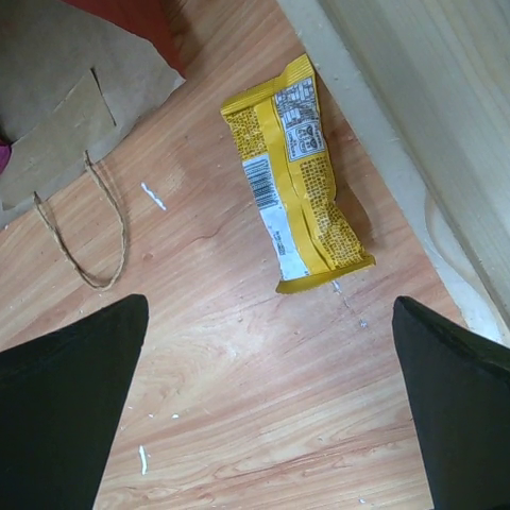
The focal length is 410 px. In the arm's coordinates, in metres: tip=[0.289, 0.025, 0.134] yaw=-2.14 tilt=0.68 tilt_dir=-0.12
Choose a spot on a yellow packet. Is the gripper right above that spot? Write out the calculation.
Yellow packet: at (273, 117)
Going straight down, the gripper lands at: (330, 244)
Error right in the image: about -0.037 m
Error up in the image: about 0.070 m
Image right, in the arm's axes = (cos(yaw), sin(yaw)) = (cos(-2.14), sin(-2.14)) = (-0.539, -0.842)
Image up, in the arm's axes = (-sin(yaw), cos(yaw)) = (0.842, -0.539)
Move = error right * image right + error up * image up = -0.037 * (-0.539, -0.842) + 0.070 * (0.842, -0.539) = (0.079, -0.007) m
New position = tip + move = (0.289, 0.025) + (0.079, -0.007) = (0.368, 0.018) m
Distance to move = sqrt(0.079^2 + (-0.007)^2) = 0.079 m
Lined up (within 0.02 m)? 0.079 >= 0.02, so no
